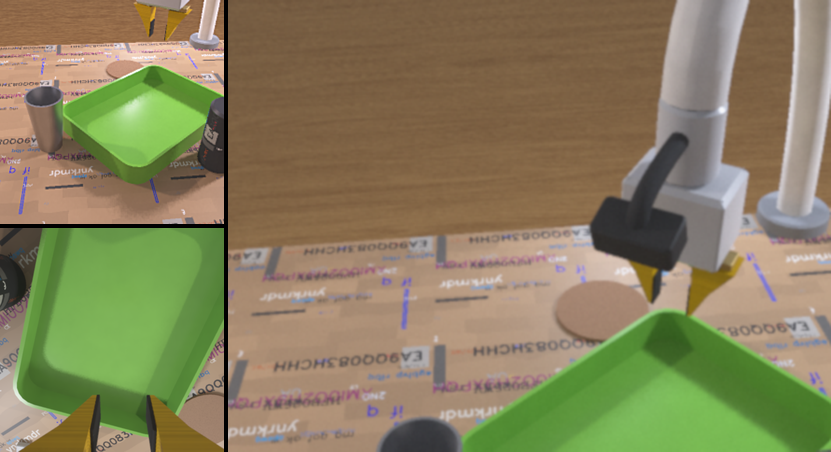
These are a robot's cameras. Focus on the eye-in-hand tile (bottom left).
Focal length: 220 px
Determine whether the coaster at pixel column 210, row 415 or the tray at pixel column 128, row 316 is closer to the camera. Pretty sure it's the tray.
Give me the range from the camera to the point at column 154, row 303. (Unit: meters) It's roughly 0.286 meters from the lens.
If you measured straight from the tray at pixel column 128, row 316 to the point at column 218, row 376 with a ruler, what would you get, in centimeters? 16.6 centimeters or so.
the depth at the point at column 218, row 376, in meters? Estimated at 0.324 meters.
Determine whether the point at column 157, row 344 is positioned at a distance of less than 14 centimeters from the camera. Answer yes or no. no
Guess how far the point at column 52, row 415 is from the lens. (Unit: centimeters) Maybe 35.6 centimeters.
